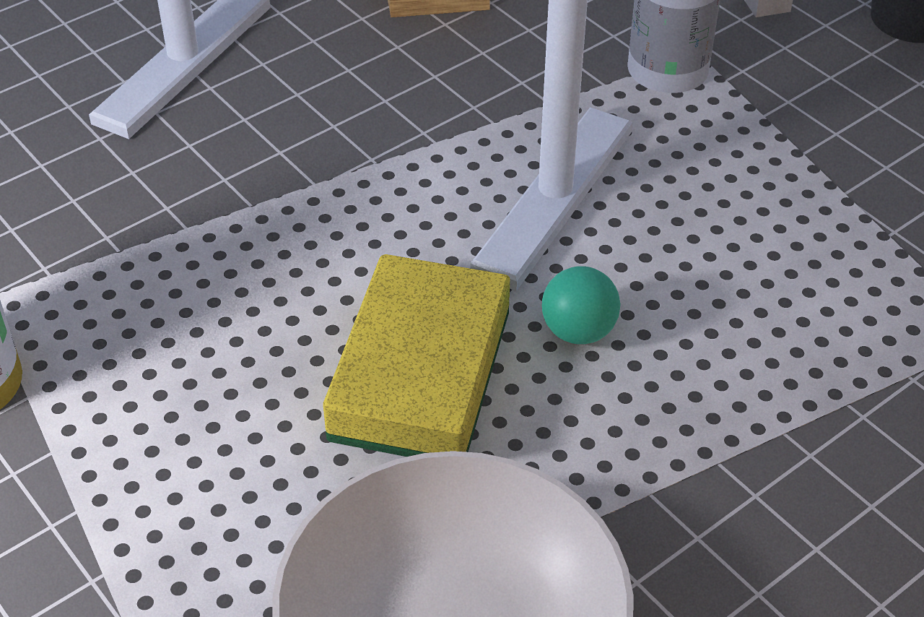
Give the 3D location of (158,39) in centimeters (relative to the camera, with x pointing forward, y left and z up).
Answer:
(100.4, 20.7, 18.4)

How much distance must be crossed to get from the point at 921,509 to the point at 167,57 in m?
0.552

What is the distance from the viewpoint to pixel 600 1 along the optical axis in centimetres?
103.6

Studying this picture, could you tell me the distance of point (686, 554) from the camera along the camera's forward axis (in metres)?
0.721

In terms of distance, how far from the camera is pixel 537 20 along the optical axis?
1020 millimetres

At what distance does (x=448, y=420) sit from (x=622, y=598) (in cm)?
13.3

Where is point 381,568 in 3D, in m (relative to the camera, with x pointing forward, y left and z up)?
(0.706, 0.039, -0.125)

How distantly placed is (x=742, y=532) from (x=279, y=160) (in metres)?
0.376

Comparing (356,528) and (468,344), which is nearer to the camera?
(356,528)

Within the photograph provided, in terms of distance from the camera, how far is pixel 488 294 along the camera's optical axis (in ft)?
2.621

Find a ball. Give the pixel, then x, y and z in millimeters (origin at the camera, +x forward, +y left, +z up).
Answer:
(580, 305), at (784, -63, 2)

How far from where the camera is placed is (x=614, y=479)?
0.752m

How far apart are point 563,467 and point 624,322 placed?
0.109 meters

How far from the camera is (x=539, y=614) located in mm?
693

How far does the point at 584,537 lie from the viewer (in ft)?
2.275

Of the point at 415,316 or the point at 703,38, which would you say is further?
the point at 703,38

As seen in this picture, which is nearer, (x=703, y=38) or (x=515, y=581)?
(x=515, y=581)

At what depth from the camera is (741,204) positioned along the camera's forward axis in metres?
0.892
